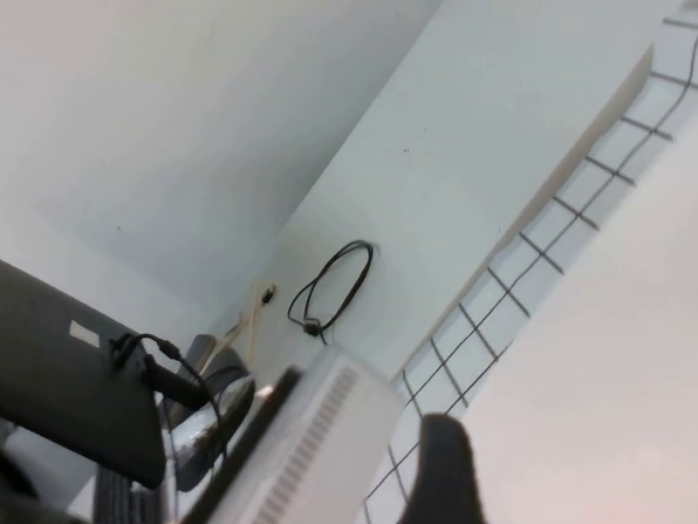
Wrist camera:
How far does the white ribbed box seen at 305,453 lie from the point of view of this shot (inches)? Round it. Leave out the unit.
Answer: 6
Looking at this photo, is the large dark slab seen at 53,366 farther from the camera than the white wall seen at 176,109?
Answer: no
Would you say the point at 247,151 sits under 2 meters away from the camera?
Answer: yes
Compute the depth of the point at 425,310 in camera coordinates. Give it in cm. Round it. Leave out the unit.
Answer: 64
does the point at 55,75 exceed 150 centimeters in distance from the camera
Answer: no
